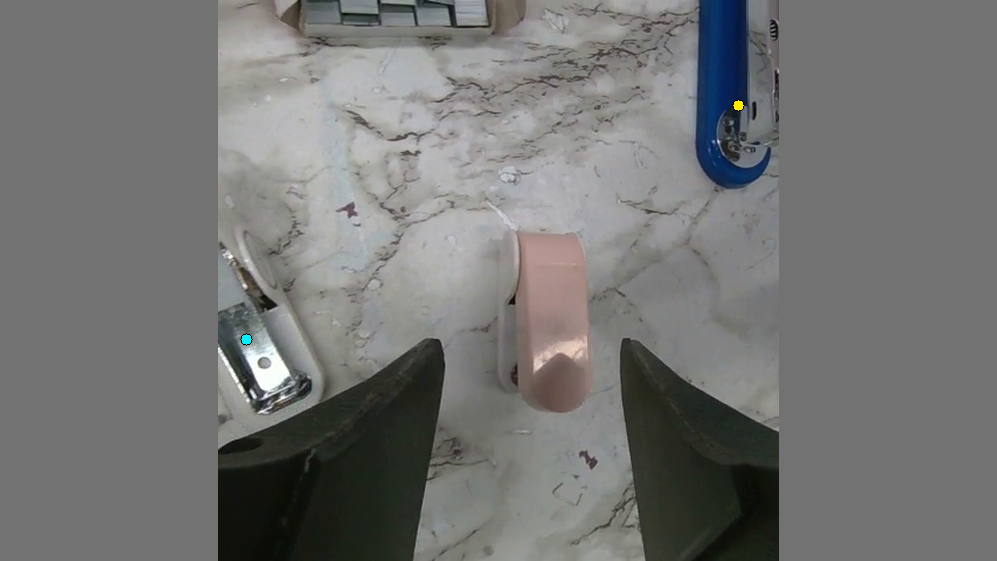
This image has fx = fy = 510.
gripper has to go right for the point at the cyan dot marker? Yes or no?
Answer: No.
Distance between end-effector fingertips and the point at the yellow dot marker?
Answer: 15.1 centimetres.
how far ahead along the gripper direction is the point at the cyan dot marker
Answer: 0.8 centimetres.
